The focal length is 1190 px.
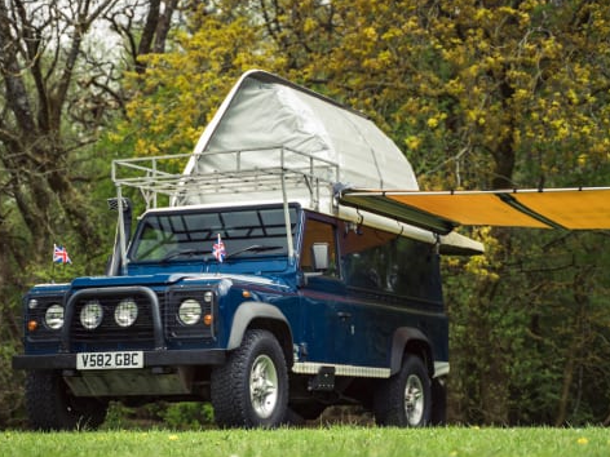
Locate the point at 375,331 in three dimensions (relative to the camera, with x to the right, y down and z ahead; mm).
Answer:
(731, 1066, 12360)

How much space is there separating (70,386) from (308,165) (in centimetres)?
348

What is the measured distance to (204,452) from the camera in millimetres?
5846

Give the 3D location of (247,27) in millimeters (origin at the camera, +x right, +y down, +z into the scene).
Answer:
(-889, -3110, 18573)

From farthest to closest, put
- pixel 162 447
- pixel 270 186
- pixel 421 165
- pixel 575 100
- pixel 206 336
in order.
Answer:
1. pixel 421 165
2. pixel 575 100
3. pixel 270 186
4. pixel 206 336
5. pixel 162 447

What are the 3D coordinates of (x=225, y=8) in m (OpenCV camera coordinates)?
(-1.24, -3.45, 18.82)

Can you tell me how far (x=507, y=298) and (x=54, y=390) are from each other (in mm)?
11062

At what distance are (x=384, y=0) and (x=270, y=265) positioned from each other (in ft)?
23.5

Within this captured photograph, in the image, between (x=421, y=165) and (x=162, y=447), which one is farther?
(x=421, y=165)

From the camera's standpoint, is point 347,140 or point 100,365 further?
point 347,140

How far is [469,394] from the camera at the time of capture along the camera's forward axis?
66.6 feet

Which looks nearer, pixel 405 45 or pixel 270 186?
pixel 270 186

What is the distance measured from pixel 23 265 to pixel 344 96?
6.83 m

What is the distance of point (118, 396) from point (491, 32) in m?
8.82

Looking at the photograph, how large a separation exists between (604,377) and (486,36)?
7.60m

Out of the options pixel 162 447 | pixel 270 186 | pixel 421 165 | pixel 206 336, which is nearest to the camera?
pixel 162 447

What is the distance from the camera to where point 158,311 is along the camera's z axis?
385 inches

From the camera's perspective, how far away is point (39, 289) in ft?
34.4

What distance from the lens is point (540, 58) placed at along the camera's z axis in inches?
655

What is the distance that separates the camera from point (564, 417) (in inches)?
845

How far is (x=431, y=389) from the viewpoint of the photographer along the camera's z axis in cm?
1371

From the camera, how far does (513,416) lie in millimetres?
22973

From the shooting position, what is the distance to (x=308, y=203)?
11.3 metres
